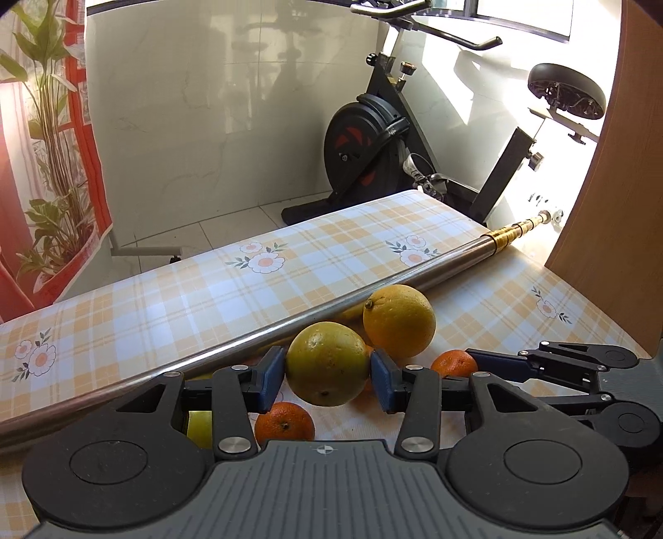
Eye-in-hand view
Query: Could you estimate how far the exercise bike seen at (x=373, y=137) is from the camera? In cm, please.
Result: 103.3 cm
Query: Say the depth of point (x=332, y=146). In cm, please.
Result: 124.1 cm
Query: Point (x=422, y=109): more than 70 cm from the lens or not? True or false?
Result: true
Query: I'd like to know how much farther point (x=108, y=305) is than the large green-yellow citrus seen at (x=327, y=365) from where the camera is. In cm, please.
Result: 13.1 cm
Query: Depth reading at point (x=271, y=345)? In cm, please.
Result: 22.2 cm
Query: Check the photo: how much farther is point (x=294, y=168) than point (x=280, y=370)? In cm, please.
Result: 128.2 cm
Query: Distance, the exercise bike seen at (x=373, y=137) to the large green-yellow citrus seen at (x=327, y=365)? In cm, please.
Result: 107.2 cm
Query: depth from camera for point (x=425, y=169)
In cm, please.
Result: 74.9 cm
